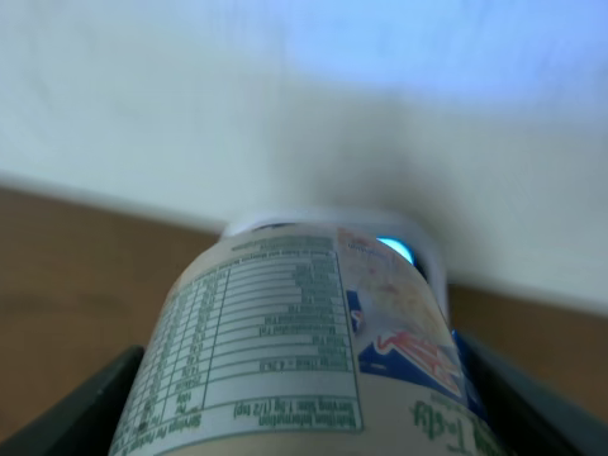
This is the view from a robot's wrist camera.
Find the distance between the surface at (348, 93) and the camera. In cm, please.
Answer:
16.2 centimeters
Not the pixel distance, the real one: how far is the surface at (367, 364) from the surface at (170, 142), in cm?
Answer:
17.7 centimeters
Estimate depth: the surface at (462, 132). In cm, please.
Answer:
16.3 centimeters
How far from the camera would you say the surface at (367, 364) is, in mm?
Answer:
62 millimeters
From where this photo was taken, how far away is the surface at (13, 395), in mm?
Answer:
201 millimeters
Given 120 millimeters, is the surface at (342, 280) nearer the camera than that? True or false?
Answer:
true
